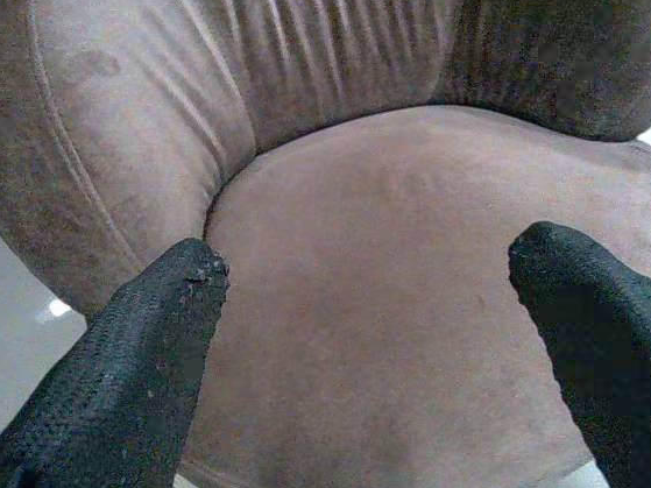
Q: From this vantage point, how far off is pixel x=630, y=50?
A: 61.5 centimeters
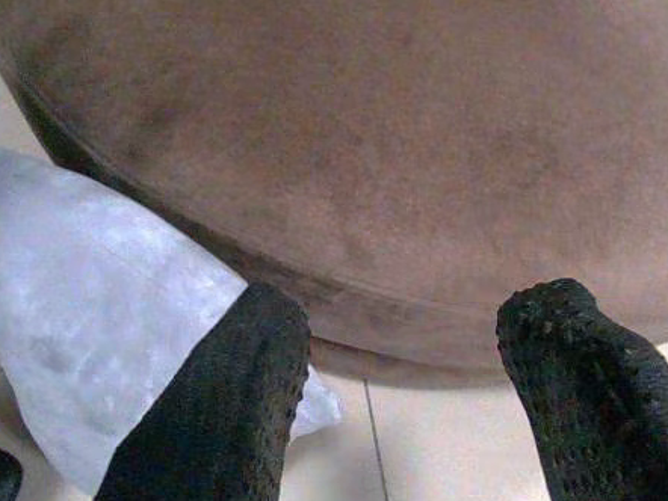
Q: From this vantage point, how far off is pixel x=594, y=74?
A: 42.2 centimeters
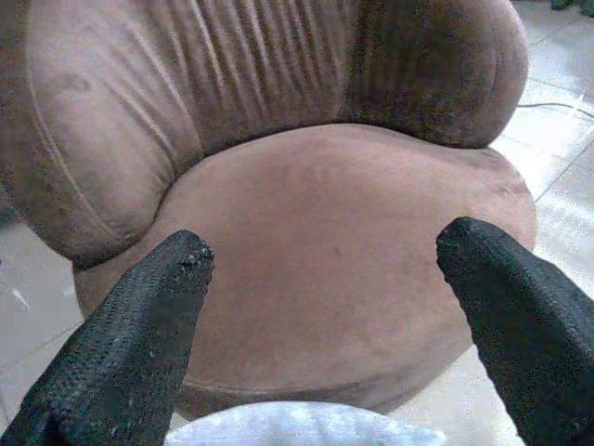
Q: From this vantage point, how far off is pixel x=252, y=200?
A: 63.6 centimeters
